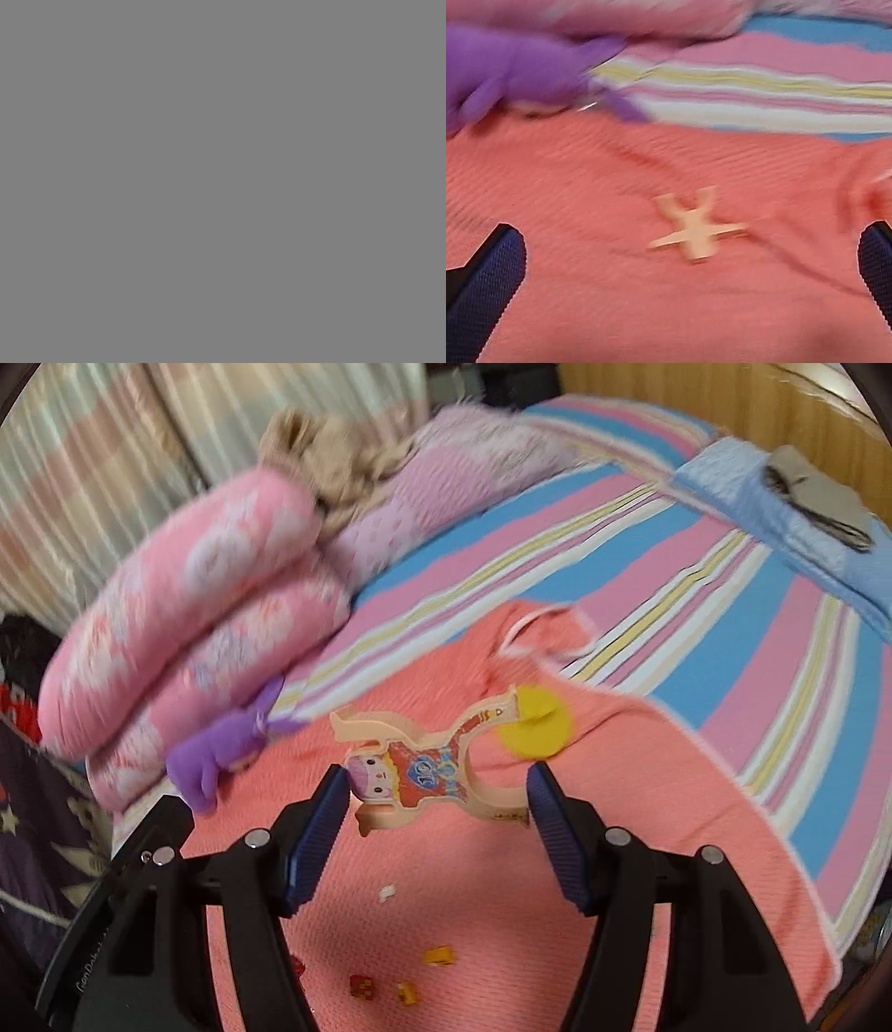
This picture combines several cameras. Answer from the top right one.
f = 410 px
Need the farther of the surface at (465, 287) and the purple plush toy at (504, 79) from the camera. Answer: purple plush toy at (504, 79)
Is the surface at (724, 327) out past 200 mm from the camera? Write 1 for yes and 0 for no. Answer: 1
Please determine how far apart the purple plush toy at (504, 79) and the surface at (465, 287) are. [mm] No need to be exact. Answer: 311
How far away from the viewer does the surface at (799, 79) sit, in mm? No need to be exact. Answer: 515
